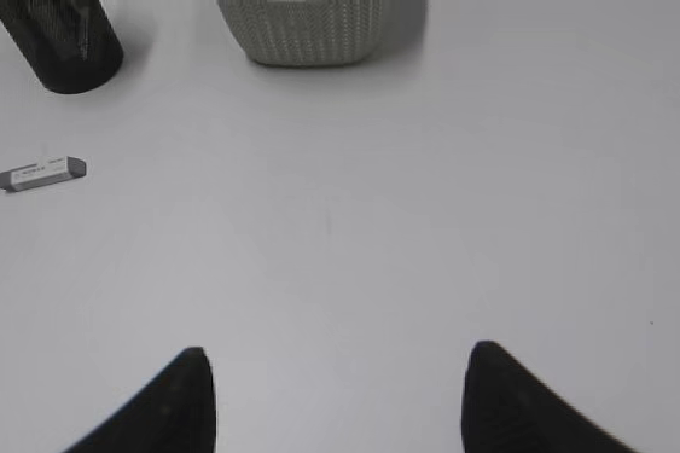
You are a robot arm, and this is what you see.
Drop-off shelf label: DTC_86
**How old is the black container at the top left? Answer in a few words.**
Can't tell from the photo

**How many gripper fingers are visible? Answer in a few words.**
Two gripper fingers

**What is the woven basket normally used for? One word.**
Storage

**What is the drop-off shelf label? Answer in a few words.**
DTC_86

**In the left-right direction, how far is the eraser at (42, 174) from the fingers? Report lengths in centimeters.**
22.2 cm to the left.

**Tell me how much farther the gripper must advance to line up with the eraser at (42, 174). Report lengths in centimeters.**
35.3 cm.

